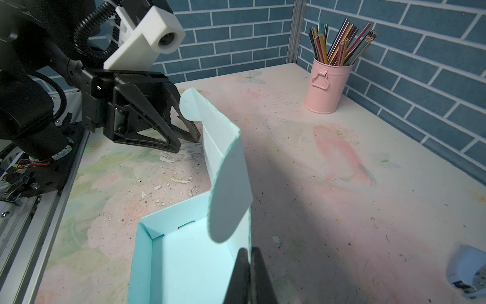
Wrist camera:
A gripper closing on the pink pencil cup located at 328,79 needs an opening of about 8.5cm.
The camera depth at the pink pencil cup located at 328,79 is 41.3cm.
